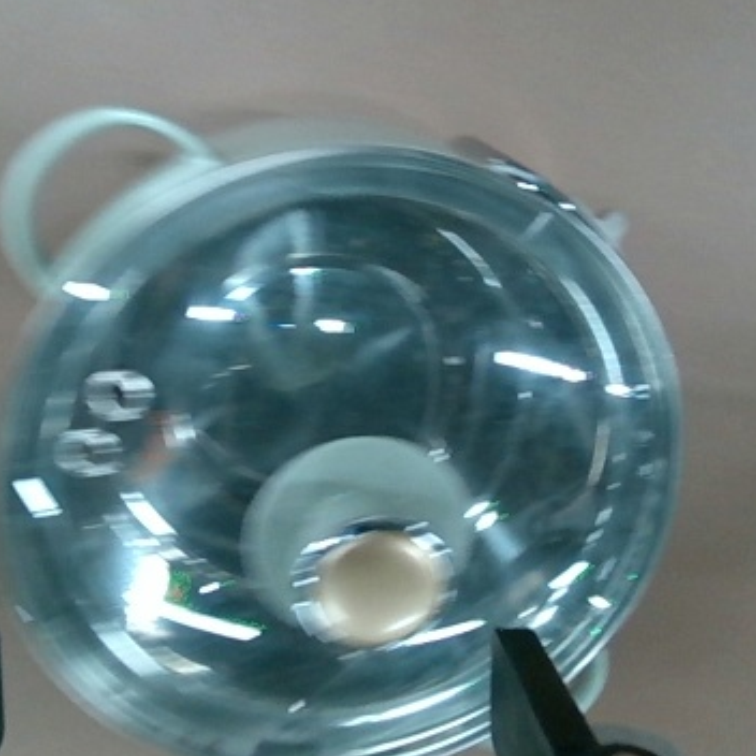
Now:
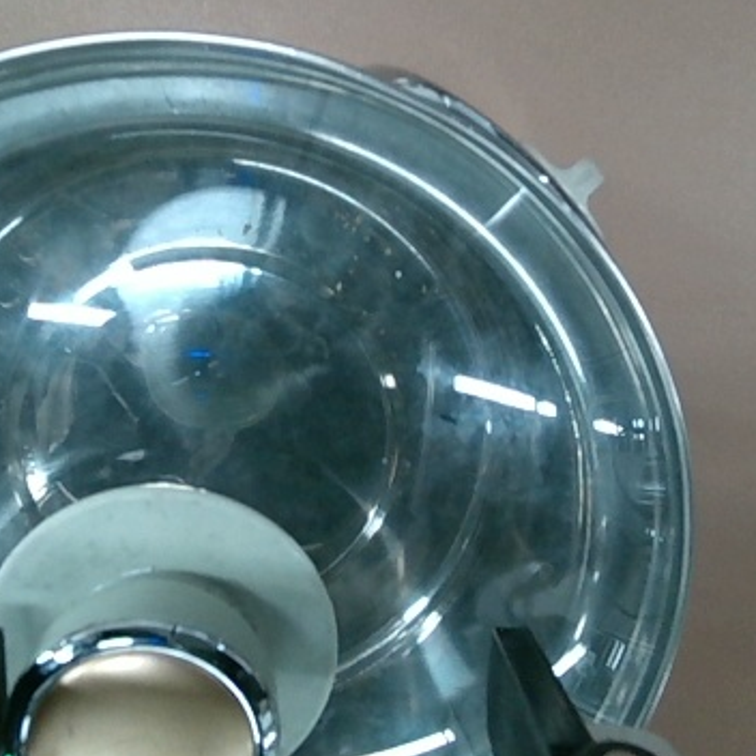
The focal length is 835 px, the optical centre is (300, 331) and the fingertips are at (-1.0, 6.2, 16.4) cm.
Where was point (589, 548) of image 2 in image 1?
[602, 477]
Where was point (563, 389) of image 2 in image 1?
[589, 364]
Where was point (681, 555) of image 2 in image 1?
[670, 483]
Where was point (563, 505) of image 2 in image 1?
[582, 446]
